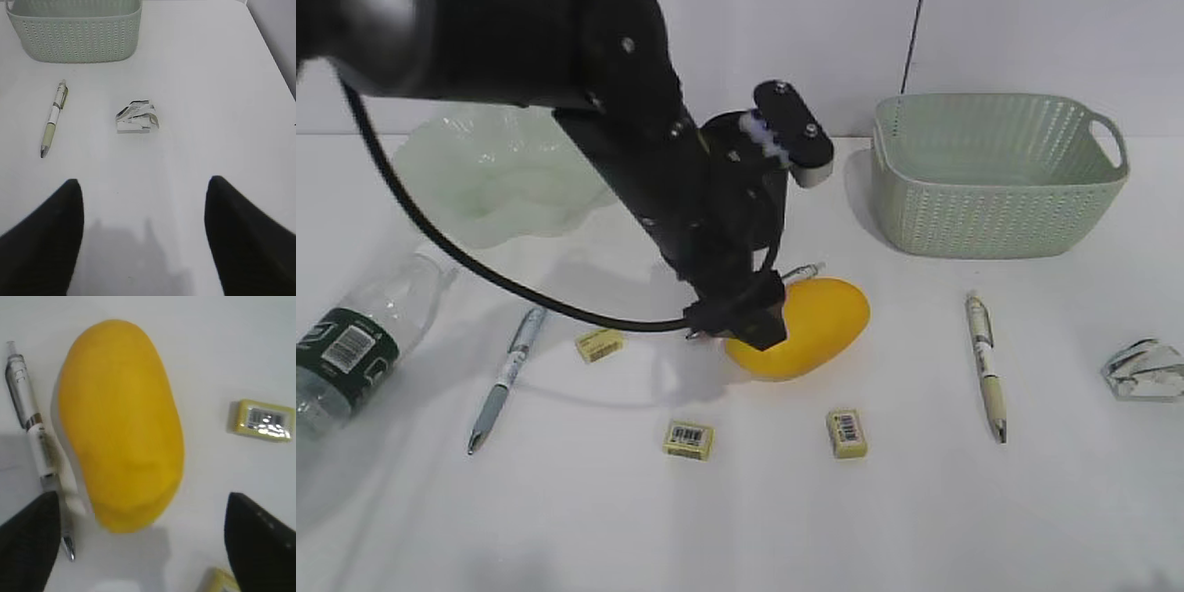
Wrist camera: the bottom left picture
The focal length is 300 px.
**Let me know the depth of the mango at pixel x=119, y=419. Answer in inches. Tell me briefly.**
6.0 inches, roughly.

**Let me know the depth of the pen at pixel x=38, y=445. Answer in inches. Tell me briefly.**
7.4 inches, roughly.

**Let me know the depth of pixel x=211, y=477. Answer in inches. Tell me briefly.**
7.8 inches, roughly.

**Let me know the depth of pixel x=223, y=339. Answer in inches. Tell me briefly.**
7.9 inches, roughly.

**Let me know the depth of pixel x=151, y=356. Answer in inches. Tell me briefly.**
6.5 inches, roughly.

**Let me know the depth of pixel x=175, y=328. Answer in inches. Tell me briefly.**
8.0 inches, roughly.

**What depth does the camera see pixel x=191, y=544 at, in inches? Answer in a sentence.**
The depth is 7.7 inches.

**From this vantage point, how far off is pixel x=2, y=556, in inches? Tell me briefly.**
3.0 inches from the camera.

